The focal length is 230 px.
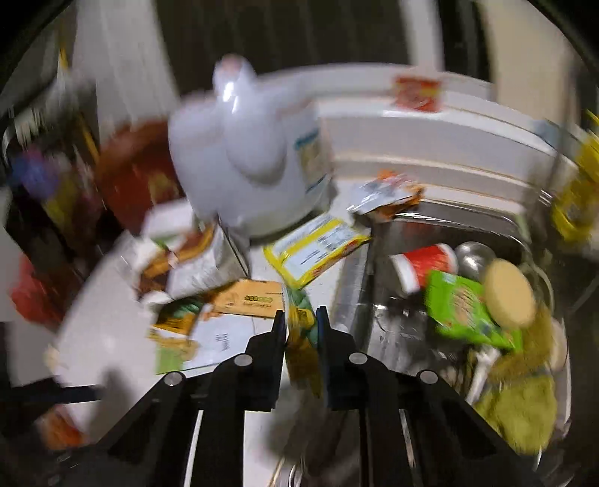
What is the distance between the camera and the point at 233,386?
0.065 meters

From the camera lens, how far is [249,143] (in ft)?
0.645

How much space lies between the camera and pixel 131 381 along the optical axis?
195 mm

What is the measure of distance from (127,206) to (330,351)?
0.440 meters

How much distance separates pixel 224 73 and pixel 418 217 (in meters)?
0.311

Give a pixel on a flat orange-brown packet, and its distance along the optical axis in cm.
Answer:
(249, 298), 23.6 cm

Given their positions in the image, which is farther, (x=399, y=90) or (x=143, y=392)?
(x=399, y=90)

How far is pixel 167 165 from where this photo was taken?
34.5 cm

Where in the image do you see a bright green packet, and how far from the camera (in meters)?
[461,307], 0.200 meters

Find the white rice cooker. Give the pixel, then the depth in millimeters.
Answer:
(247, 161), 209 millimeters

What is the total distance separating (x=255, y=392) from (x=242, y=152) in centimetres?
20.4

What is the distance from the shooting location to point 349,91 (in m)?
0.370

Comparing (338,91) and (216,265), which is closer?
(216,265)

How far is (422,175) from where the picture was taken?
344mm

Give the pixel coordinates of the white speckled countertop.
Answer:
[101,337]

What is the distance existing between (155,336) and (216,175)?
0.659 ft

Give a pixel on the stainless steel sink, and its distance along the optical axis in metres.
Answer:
[356,285], 0.246 metres

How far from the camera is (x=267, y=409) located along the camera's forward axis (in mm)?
66

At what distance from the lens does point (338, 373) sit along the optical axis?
75 mm

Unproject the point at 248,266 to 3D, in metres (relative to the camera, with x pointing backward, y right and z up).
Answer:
(-0.289, -0.067, -0.009)

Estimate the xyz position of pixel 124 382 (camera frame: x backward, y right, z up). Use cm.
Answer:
(-19.4, -22.1, -15.3)

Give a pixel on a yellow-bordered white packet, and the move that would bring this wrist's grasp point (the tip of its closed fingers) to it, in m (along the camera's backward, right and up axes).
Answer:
(316, 249), offset (-0.142, 0.017, 0.048)

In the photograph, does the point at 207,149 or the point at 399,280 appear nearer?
the point at 207,149
